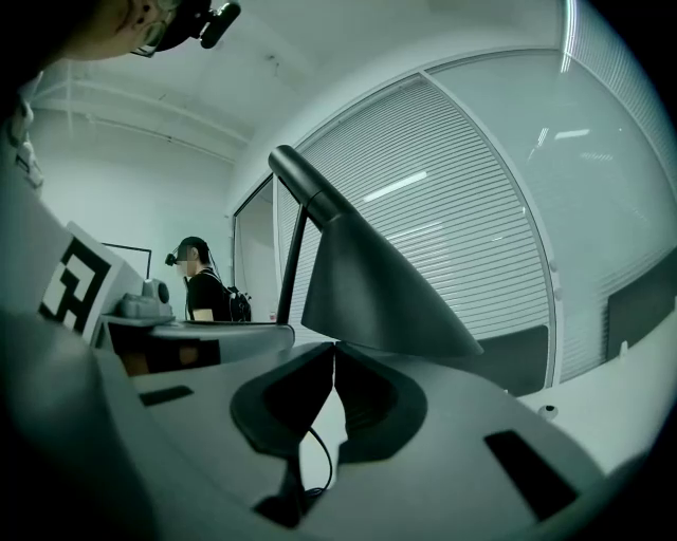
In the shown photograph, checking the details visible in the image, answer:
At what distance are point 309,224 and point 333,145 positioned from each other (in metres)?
0.516

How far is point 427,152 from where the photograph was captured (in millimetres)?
522

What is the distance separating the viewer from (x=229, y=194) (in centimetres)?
172.9

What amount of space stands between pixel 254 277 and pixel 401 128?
6.908ft

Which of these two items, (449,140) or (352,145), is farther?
(352,145)

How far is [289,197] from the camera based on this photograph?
1.006 m

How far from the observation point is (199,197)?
56.98 inches

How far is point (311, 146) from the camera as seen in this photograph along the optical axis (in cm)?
94.3

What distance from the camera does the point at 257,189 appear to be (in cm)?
132.4

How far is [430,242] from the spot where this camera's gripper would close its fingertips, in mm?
544

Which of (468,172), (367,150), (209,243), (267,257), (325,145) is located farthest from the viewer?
(267,257)

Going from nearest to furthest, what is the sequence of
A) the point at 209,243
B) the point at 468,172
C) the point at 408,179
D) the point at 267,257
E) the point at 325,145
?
the point at 468,172 → the point at 408,179 → the point at 325,145 → the point at 209,243 → the point at 267,257

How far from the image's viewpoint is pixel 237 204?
1513 millimetres

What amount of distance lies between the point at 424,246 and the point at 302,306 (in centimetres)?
67.5

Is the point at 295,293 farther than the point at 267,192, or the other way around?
the point at 267,192

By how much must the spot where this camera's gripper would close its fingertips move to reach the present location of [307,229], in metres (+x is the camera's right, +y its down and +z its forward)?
(-0.171, -0.268, 0.769)

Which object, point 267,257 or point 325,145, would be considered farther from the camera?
point 267,257

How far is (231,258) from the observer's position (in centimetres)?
154.4

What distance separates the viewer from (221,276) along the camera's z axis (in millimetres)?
1444

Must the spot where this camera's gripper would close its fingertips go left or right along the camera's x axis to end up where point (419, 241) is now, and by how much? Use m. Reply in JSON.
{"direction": "right", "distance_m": 0.299}

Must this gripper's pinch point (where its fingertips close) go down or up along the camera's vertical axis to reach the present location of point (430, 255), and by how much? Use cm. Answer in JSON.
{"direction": "up", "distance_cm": 9.8}

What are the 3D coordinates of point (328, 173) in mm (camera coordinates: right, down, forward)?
(-59, -531, 822)

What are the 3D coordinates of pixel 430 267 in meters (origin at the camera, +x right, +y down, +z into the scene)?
(0.317, 0.000, 0.512)

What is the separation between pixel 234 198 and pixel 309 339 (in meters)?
1.806

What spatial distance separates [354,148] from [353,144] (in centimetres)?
3.8

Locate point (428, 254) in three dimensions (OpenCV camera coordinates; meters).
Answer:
(0.318, -0.049, 0.518)

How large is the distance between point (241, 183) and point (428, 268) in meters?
1.987
